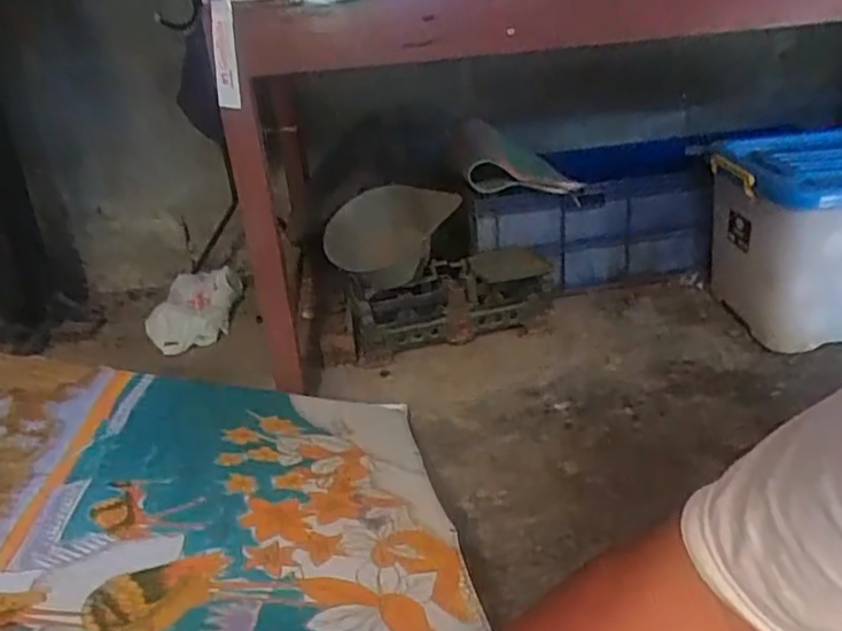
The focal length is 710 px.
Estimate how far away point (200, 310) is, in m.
1.767
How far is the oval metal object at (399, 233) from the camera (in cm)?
153.7
